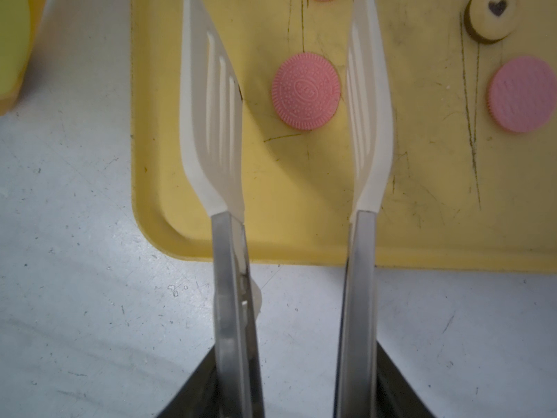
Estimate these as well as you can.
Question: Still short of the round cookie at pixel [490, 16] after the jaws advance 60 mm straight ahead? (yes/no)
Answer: Yes

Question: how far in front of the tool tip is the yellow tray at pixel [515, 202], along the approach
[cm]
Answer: Approx. 8.1 cm

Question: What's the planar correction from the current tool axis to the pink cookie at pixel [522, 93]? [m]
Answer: Right by 0.143 m; up by 0.083 m

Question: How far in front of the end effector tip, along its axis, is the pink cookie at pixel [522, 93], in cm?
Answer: Approx. 10.2 cm

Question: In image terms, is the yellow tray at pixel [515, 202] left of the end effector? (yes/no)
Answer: No

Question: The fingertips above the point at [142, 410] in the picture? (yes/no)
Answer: Yes

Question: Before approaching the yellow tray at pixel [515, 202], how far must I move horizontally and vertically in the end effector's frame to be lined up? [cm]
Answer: Right by 14.6 cm; up by 2.1 cm

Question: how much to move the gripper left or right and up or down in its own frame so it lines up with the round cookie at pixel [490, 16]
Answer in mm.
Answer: Right by 117 mm; up by 122 mm

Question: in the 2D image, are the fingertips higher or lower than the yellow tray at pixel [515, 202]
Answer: Lower

